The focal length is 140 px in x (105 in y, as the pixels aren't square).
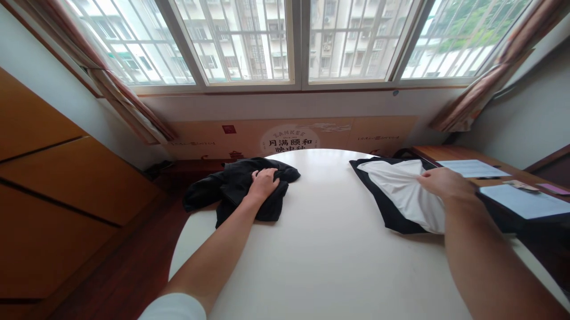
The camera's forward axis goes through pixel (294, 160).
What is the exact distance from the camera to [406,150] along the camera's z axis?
1.37 m

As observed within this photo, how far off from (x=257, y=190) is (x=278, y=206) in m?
0.09

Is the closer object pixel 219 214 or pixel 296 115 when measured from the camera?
pixel 219 214

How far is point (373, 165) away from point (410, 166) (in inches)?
4.33

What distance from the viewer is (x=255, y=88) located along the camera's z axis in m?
1.10

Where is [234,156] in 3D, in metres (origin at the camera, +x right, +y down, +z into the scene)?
(-0.646, -0.053, 1.523)

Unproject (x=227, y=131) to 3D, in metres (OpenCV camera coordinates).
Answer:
(-0.621, -0.359, 1.298)

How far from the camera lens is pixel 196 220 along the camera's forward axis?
14.79 inches

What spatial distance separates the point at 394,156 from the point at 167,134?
2204 millimetres

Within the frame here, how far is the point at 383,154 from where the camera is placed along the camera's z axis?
161.7 cm

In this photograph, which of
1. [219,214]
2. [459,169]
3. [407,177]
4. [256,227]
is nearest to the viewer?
[256,227]

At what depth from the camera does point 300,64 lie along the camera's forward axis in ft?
3.29

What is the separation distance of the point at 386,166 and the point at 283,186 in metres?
0.36

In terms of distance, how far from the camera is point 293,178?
1.685 ft

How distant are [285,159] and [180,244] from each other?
1.778 feet

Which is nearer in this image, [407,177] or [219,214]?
[219,214]

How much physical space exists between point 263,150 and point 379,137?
117.6 cm

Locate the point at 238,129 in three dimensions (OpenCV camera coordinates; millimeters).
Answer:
(-510, -377, 1285)

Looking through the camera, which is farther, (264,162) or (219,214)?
(264,162)

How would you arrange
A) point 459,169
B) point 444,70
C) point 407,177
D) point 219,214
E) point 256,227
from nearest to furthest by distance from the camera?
1. point 256,227
2. point 219,214
3. point 407,177
4. point 459,169
5. point 444,70

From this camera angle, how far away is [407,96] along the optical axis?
1157mm

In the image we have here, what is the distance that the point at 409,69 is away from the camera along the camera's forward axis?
1398 mm

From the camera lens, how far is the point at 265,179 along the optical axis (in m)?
0.42
